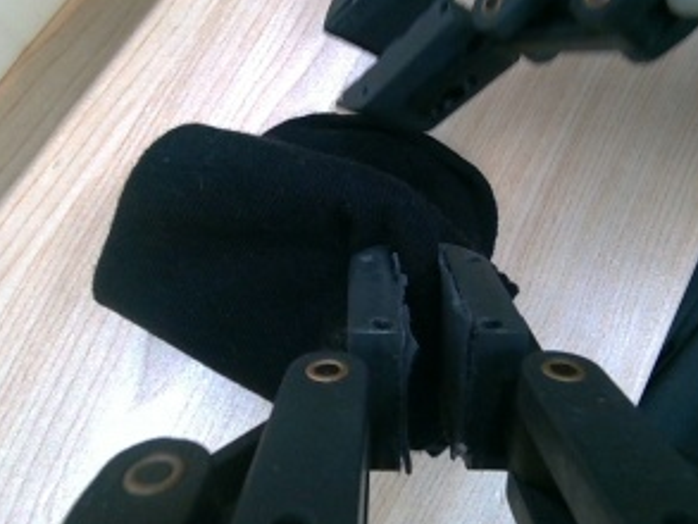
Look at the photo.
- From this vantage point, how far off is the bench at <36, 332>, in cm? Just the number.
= 15.1
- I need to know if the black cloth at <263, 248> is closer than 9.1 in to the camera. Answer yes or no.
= Yes.
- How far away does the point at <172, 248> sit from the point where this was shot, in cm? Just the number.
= 9.6
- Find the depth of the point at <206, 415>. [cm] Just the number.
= 14.9
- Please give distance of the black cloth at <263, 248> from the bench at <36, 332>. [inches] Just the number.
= 3.7
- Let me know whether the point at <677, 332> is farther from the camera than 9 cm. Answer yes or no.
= Yes.
